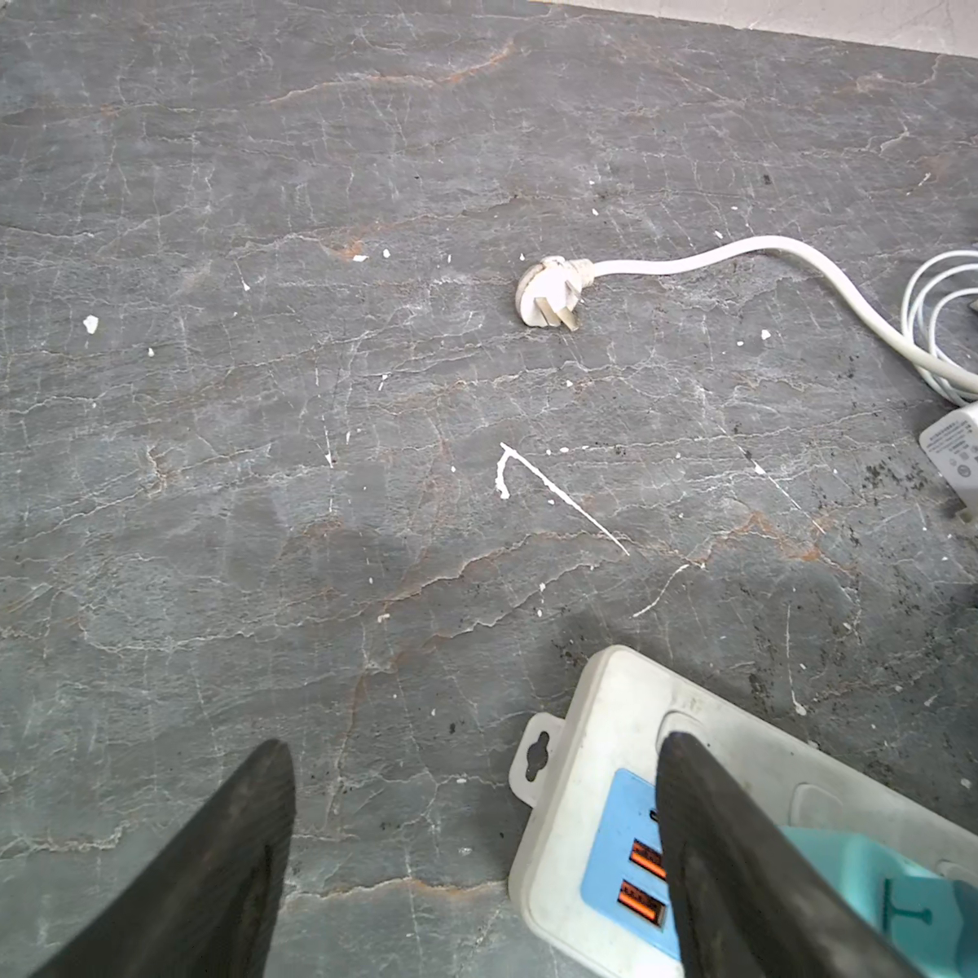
Q: Before grasping the white power strip near <632, 704>, should you move the gripper right?
A: Yes
Q: Tool tip moves 120 mm along its heading. Still short of the white power strip near <632, 704> afterwards?
A: No
